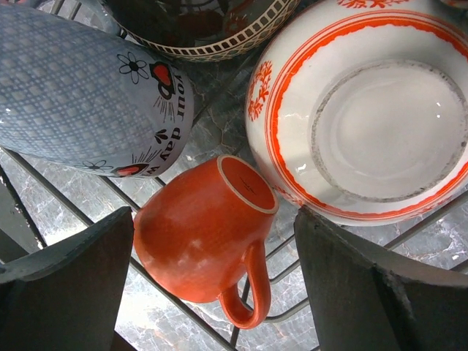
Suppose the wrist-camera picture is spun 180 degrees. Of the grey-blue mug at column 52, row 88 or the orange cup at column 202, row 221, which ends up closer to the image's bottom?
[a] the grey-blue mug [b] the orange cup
a
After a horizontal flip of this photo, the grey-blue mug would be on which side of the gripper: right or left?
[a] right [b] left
a
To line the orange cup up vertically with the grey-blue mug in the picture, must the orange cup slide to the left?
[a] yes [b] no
a
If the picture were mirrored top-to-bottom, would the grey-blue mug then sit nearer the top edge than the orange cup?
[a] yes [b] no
b
